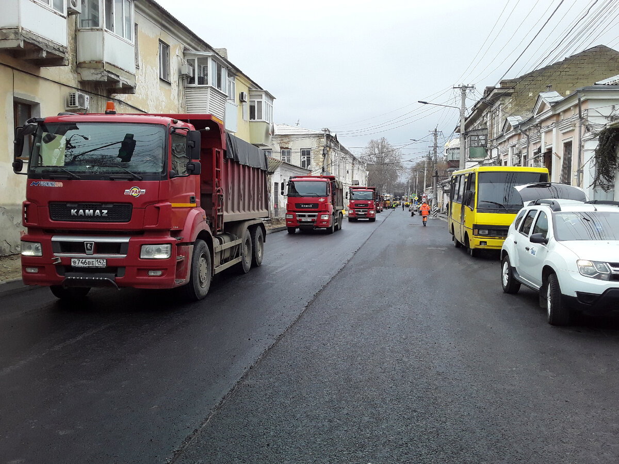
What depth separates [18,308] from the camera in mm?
7555

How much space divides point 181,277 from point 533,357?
15.2 feet

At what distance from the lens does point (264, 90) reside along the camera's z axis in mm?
34281

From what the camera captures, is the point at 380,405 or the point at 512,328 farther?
the point at 512,328

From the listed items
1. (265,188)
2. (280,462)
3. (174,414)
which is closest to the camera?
(280,462)

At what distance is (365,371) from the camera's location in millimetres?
4867

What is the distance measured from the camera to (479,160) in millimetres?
47812

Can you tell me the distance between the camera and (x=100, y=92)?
17125 mm

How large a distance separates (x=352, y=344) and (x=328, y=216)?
736 inches

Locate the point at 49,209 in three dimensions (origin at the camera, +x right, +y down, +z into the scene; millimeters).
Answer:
(-3470, -306, 6910)

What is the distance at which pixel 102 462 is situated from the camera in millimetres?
3129

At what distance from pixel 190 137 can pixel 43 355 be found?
3562 mm

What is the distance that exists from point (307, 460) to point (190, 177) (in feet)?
18.0

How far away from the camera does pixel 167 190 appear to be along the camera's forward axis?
707 centimetres

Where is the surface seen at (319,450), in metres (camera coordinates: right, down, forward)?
(0.06, 1.40, 3.31)

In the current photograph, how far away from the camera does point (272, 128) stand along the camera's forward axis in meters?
37.2

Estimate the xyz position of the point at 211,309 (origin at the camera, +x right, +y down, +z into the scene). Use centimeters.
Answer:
(-144, 114, 760)

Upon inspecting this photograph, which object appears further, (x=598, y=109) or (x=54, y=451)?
(x=598, y=109)

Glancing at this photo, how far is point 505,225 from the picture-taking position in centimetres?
1411

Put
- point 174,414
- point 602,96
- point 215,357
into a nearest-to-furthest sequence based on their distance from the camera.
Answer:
1. point 174,414
2. point 215,357
3. point 602,96

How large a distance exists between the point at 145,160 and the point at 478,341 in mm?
4869

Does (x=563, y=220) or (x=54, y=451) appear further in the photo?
(x=563, y=220)

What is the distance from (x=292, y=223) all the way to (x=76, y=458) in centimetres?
2155
